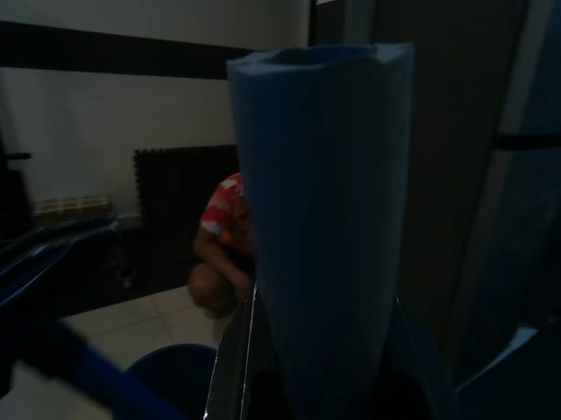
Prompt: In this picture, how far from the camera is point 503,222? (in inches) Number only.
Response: 38.7

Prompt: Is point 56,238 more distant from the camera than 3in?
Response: yes

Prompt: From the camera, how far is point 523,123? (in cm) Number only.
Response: 90.0

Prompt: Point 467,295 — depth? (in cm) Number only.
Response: 103.9

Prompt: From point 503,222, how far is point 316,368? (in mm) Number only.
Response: 1107

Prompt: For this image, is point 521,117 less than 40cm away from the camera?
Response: no

